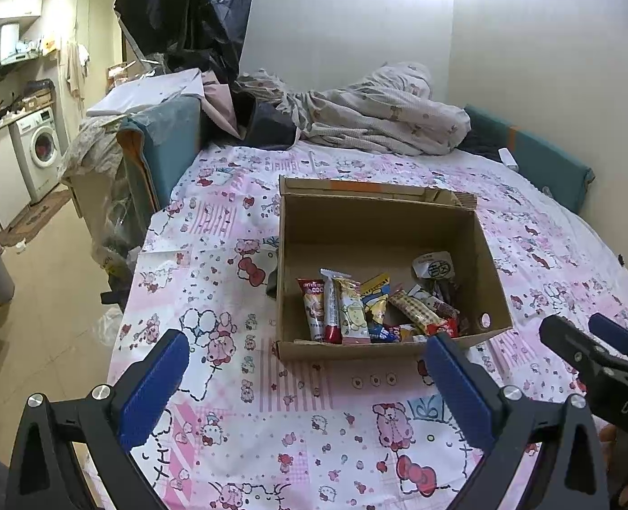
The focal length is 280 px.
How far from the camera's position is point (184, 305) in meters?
0.367

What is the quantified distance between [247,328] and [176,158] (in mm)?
480

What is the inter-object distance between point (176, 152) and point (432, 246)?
606 millimetres

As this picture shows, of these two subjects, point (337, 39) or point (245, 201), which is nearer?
point (245, 201)

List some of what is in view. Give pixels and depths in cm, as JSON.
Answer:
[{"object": "cardboard box", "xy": [377, 235], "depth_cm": 40.6}, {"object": "bed", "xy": [350, 438], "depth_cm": 24.9}]

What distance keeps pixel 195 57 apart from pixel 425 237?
1033 mm

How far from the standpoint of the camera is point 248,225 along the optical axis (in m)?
0.535

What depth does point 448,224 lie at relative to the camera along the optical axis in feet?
1.262

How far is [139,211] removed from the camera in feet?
1.703

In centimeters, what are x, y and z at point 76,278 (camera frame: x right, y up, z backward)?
(-114.2, -11.9, -97.2)

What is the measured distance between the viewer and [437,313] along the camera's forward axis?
13.73 inches

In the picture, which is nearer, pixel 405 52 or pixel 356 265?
pixel 356 265

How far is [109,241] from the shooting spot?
23.08 inches

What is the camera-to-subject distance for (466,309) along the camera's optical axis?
1.208 feet

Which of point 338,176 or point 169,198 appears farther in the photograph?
point 338,176

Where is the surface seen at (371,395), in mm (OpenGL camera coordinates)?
(69, -165, -293)

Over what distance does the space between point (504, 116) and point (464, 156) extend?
1.522ft

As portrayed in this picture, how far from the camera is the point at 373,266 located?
1.351 ft
